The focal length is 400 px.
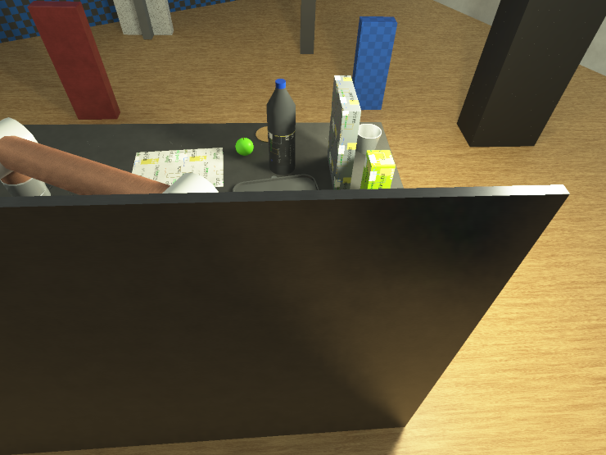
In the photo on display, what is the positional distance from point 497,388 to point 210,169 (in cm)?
134.6

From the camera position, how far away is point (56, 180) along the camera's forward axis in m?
0.755

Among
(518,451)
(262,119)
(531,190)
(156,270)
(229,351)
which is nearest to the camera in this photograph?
(531,190)

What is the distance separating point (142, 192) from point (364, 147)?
900 millimetres

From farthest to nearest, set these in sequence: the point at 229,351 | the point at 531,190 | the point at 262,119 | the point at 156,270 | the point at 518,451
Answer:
the point at 262,119 → the point at 518,451 → the point at 229,351 → the point at 156,270 → the point at 531,190

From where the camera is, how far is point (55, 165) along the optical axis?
751 mm

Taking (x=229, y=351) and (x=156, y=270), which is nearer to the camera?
(x=156, y=270)

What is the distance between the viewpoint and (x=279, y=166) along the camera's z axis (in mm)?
1313

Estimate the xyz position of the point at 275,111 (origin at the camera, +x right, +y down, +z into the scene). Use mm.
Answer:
(-80, -339, 1169)

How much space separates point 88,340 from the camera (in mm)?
800

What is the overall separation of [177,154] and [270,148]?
1.169 ft

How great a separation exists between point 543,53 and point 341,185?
5.443 feet

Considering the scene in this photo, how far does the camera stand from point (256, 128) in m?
1.522

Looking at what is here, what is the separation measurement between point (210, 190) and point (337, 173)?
2.000 ft

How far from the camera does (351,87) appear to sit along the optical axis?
1150 millimetres

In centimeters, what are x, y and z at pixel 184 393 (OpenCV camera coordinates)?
(-30.8, 43.0, 103.6)

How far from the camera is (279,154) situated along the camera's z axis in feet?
4.194

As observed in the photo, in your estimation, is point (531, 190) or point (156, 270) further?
point (156, 270)

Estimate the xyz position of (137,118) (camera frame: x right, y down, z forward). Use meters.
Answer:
(-1.100, -0.727, 2.677)

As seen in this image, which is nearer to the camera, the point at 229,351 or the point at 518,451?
the point at 229,351

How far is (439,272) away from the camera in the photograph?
70.0 cm

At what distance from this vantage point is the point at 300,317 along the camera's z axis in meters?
0.787

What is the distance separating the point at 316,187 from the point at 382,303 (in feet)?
1.976
